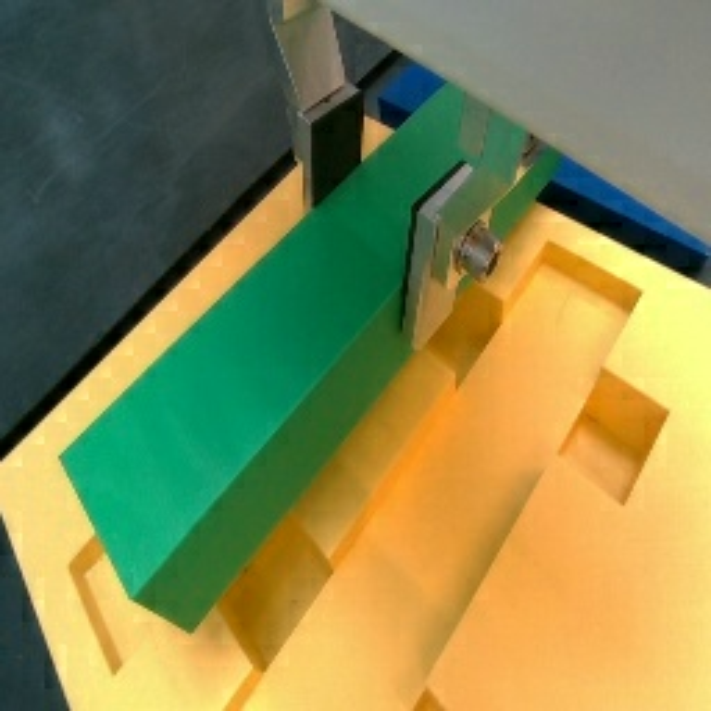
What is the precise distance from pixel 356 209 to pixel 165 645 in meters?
0.122

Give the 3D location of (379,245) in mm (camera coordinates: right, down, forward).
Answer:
(10, -26, 133)

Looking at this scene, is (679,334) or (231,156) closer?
(679,334)

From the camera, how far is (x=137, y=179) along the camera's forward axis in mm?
287

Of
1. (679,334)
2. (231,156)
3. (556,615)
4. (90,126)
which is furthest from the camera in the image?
(231,156)

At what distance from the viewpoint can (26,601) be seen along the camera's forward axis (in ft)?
0.697

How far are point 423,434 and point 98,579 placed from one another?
0.130 meters

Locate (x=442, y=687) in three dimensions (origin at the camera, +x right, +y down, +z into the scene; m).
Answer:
(0.027, 0.069, 0.121)

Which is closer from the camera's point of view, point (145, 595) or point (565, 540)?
point (145, 595)

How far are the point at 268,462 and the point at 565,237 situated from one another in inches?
5.91

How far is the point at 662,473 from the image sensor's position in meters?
0.136

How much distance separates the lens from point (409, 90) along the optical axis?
0.945 ft

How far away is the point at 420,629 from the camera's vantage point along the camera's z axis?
137 millimetres

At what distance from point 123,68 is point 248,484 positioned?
275mm

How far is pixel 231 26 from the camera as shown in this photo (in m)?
0.316

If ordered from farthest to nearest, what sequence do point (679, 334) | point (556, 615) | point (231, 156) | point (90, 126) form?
1. point (231, 156)
2. point (90, 126)
3. point (679, 334)
4. point (556, 615)

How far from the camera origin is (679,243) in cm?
19.6

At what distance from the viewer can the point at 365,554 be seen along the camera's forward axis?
151 mm

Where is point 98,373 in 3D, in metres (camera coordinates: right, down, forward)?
(-0.114, 0.005, 0.198)

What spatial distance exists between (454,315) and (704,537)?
110 mm

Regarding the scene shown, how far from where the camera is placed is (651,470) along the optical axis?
5.38 inches

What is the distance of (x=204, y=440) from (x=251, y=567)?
0.083m

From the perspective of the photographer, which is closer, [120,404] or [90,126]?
[120,404]
